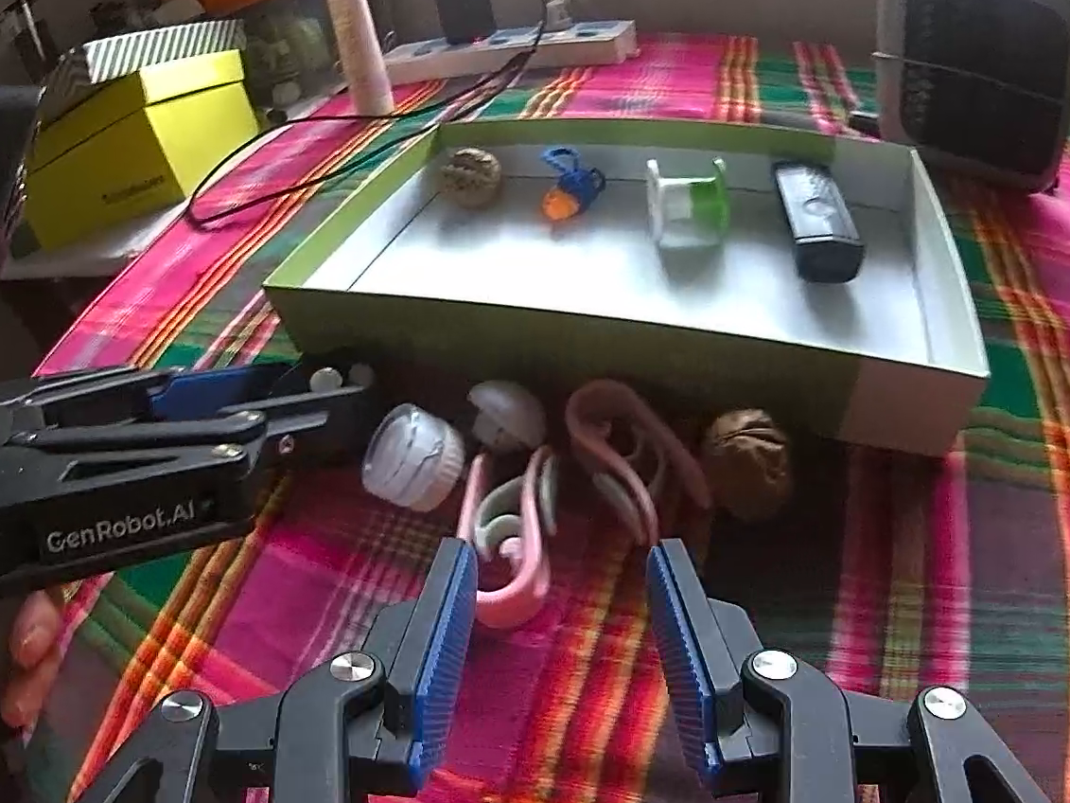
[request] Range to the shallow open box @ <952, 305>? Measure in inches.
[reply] 6.0 inches, roughly.
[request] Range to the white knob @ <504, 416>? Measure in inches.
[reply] 6.2 inches, roughly.
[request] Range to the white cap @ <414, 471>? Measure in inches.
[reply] 6.0 inches, roughly.
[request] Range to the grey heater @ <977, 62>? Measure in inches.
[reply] 7.7 inches, roughly.
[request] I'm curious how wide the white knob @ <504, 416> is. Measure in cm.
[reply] Something like 2.1 centimetres.
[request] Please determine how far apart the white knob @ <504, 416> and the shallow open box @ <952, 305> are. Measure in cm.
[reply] They're about 14.5 centimetres apart.
